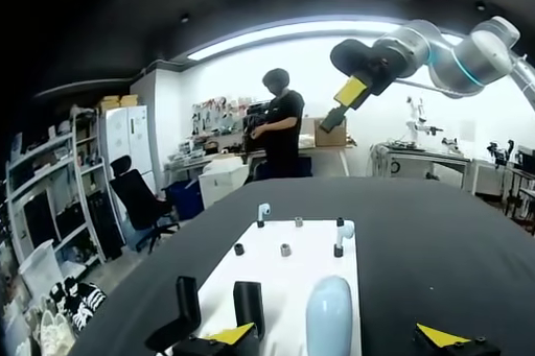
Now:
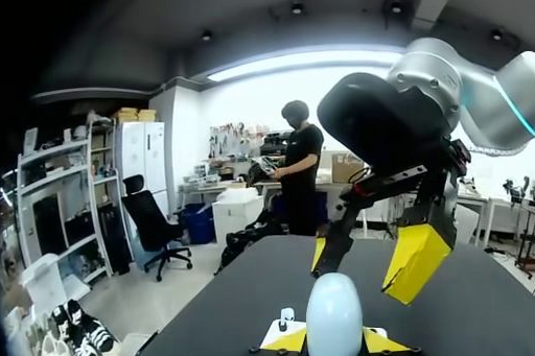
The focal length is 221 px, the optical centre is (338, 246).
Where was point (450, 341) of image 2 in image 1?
[416, 232]
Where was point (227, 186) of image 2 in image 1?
[212, 158]
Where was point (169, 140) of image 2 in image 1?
[153, 122]
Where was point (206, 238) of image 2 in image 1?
[194, 212]
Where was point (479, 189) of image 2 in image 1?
[462, 150]
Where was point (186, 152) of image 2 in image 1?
[170, 133]
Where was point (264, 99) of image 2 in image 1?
[245, 73]
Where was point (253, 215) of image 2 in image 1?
[239, 182]
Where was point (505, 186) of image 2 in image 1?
[489, 149]
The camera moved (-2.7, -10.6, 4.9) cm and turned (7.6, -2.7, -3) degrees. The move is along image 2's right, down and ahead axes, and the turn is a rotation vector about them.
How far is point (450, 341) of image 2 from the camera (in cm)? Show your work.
Match in image 1: (416, 232)
Lens distortion: too large to triangulate
Depth ≈ 26.0 cm
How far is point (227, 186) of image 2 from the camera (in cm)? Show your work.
Match in image 1: (212, 158)
Lens distortion: too large to triangulate
Depth ≈ 250.0 cm
